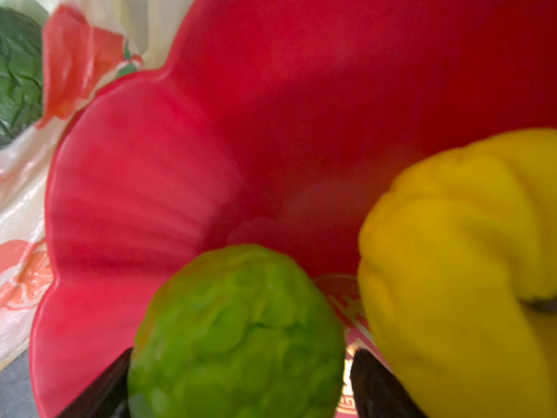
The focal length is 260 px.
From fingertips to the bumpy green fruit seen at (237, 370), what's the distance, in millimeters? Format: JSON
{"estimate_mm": 31}

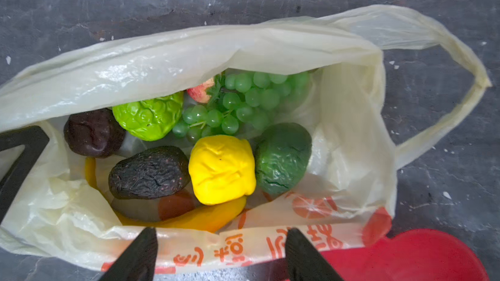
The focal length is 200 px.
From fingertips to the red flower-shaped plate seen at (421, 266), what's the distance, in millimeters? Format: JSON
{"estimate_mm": 240}

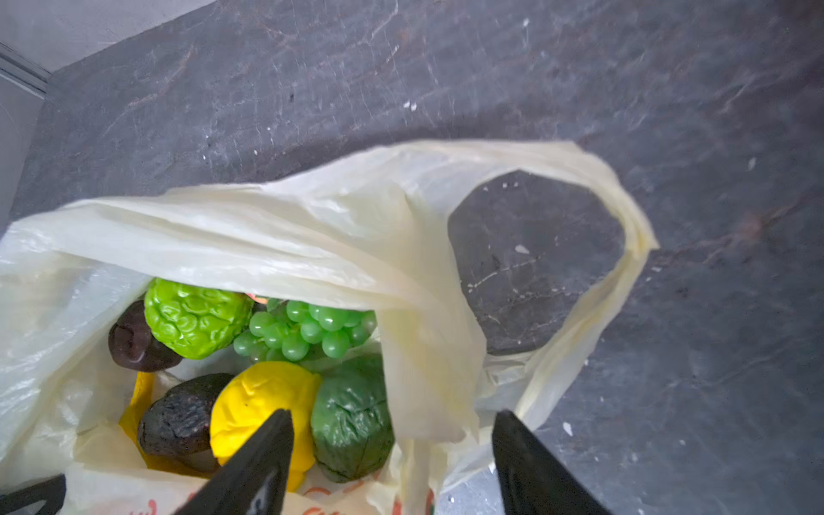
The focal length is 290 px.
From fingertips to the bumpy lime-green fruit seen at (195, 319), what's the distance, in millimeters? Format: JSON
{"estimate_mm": 183}

